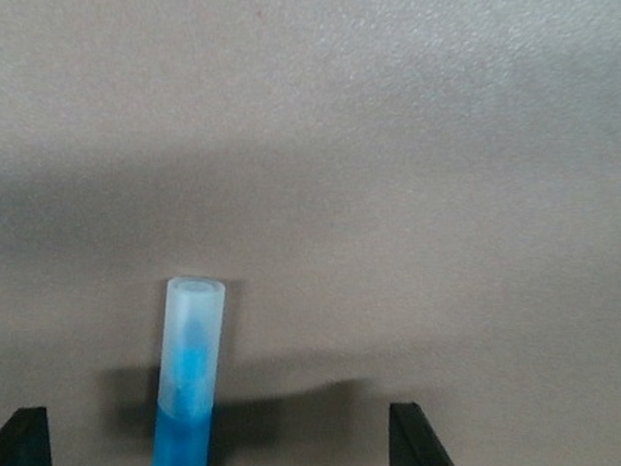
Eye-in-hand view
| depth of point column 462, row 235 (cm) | 16.1 |
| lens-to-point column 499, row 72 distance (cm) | 15.2 |
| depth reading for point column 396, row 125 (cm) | 15.3 |
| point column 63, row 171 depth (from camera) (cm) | 14.8 |
